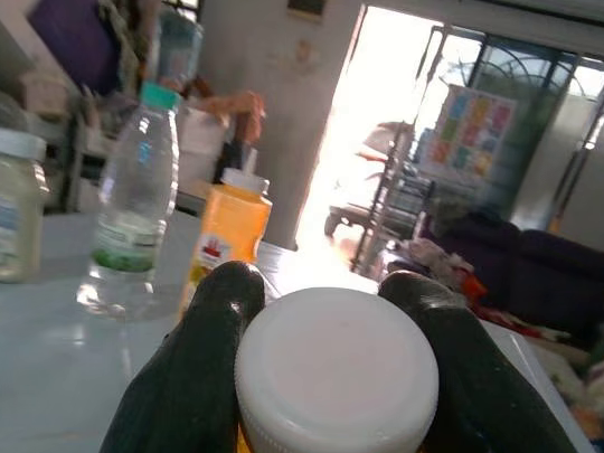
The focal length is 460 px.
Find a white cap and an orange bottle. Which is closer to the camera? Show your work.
White cap: pixel (338, 377), depth ≈ 6.1 cm
Orange bottle: pixel (236, 215), depth ≈ 38.3 cm
Compare the depths: 6.1 < 38.3
Closer to the camera: white cap
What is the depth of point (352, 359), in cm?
6.3
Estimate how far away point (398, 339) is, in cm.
6.6
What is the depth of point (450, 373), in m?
0.063
